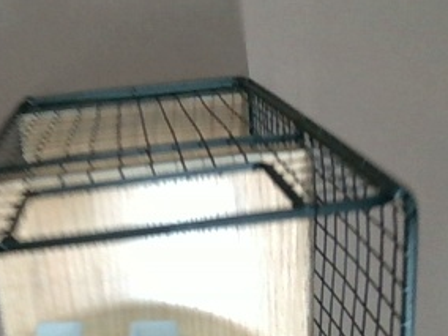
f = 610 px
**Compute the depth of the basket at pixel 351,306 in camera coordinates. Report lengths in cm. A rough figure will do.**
approximately 50 centimetres

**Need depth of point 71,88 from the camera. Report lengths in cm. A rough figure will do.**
approximately 41 centimetres

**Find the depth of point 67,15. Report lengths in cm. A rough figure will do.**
approximately 40 centimetres

